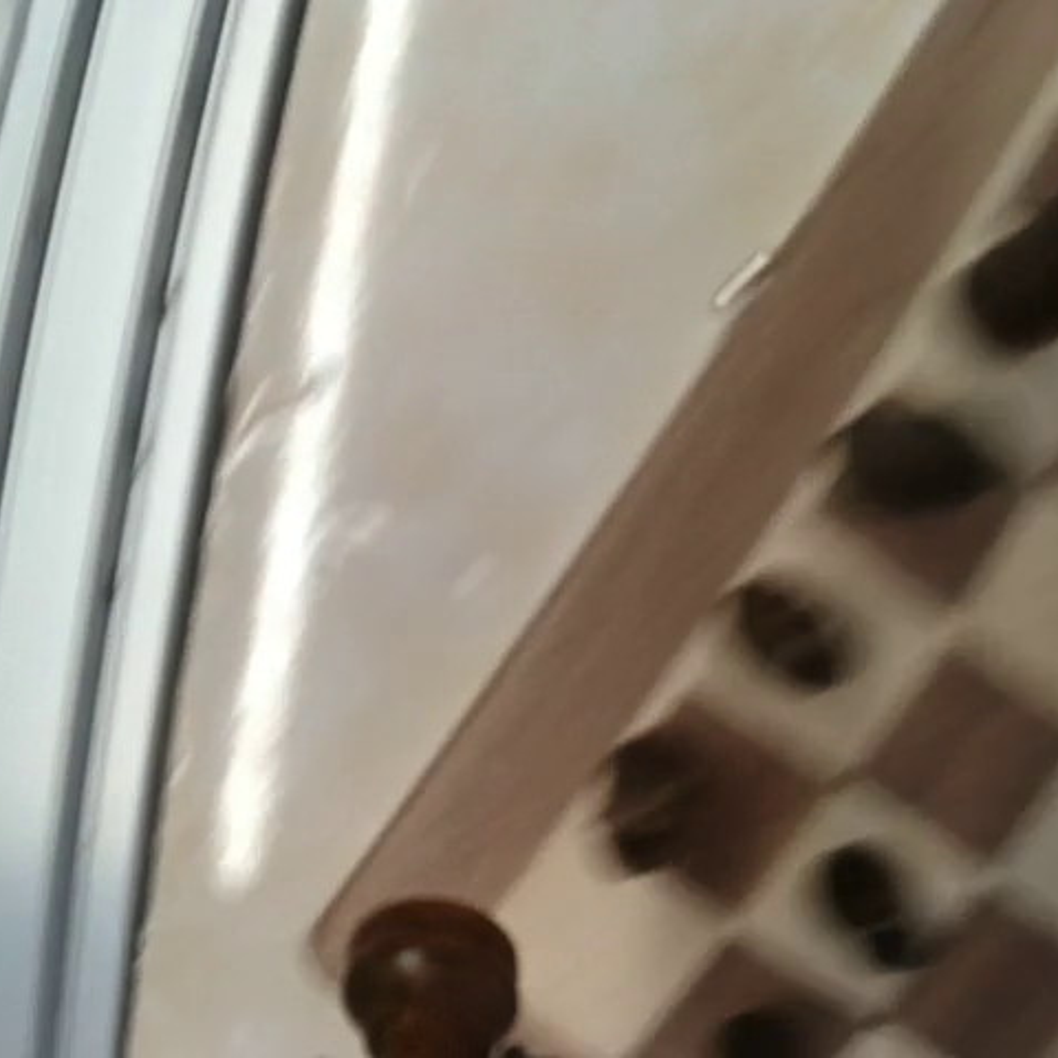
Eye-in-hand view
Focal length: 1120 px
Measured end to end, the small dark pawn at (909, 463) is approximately 2.4 cm.
